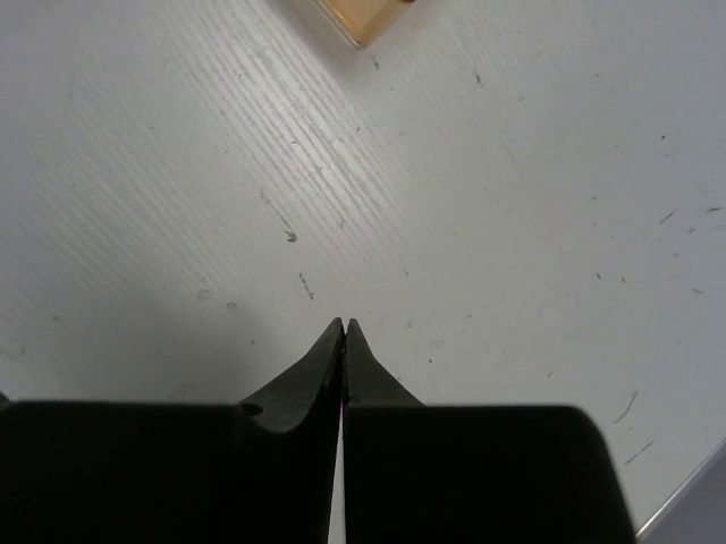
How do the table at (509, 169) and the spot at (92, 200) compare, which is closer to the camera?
the spot at (92, 200)
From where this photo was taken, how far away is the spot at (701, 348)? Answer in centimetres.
32.9 centimetres
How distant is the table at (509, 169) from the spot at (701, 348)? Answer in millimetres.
213 millimetres
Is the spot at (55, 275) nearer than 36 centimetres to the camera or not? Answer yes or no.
yes
